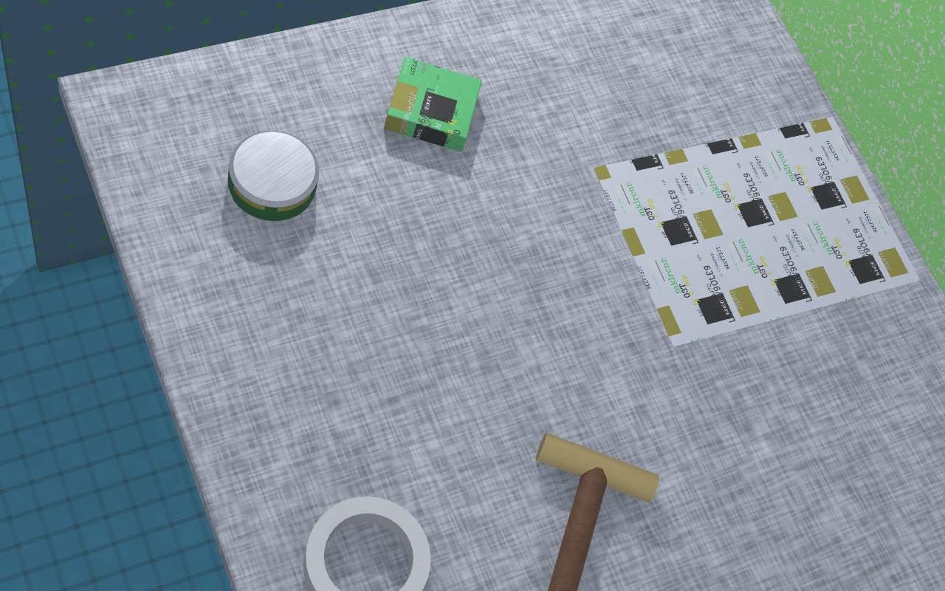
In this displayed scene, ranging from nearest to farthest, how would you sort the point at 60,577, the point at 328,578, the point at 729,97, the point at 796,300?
1. the point at 328,578
2. the point at 796,300
3. the point at 729,97
4. the point at 60,577

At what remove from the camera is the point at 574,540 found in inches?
46.97

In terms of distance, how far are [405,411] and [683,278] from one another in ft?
1.07

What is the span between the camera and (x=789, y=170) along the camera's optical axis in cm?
145.9

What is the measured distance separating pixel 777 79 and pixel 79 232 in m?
1.15

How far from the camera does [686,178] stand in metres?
1.43

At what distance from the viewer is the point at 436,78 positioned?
4.548ft

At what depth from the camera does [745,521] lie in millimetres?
1262

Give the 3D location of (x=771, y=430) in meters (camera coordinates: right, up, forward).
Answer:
(0.288, -0.130, 1.311)

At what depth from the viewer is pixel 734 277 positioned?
4.535ft

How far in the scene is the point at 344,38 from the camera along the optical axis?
1418mm

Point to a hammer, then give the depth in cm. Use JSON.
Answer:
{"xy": [588, 499], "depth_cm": 121.2}

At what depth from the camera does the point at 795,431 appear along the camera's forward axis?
1316 millimetres

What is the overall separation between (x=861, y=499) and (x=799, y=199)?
33.2cm

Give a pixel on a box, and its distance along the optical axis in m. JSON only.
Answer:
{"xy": [433, 104], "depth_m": 1.371}

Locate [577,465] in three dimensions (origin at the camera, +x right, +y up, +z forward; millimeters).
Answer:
(95, -153, 1228)

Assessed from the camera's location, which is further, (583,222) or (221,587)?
(221,587)

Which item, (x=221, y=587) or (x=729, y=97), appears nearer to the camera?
(x=729, y=97)

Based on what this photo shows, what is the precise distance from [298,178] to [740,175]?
0.47m
